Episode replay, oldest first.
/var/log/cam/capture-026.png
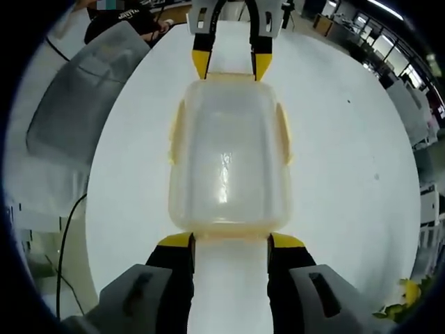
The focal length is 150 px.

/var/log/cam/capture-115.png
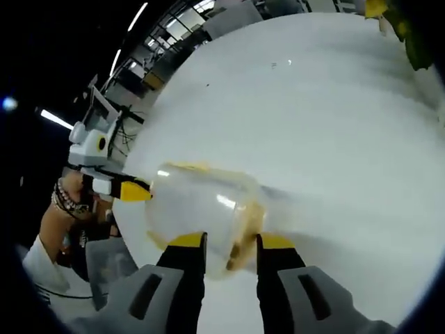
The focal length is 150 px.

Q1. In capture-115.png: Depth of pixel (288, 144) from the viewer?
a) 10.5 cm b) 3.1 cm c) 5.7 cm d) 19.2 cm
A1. d)

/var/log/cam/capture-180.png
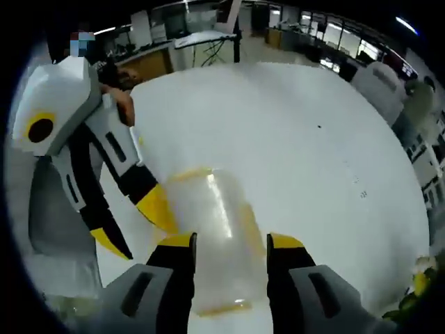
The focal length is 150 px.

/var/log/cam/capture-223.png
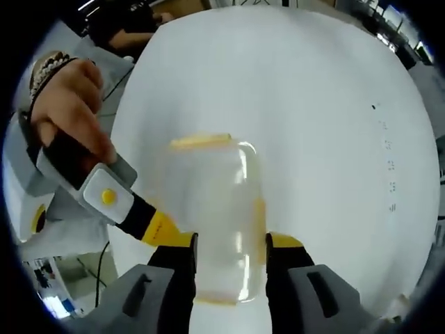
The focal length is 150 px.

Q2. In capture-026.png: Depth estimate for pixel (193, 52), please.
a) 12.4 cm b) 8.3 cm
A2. a)

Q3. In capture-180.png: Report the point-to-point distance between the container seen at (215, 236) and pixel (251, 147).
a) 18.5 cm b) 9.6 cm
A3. a)

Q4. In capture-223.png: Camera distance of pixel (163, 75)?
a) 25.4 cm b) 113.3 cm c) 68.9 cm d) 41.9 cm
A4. a)

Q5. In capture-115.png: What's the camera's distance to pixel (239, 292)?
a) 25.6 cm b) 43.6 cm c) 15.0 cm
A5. c)

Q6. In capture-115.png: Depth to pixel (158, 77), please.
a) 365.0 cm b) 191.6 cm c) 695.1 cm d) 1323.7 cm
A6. a)

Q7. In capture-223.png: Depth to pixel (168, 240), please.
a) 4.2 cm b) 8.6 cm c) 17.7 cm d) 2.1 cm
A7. b)

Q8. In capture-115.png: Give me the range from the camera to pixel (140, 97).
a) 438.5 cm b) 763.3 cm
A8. a)

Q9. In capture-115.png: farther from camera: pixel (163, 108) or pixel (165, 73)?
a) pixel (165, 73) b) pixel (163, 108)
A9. a)

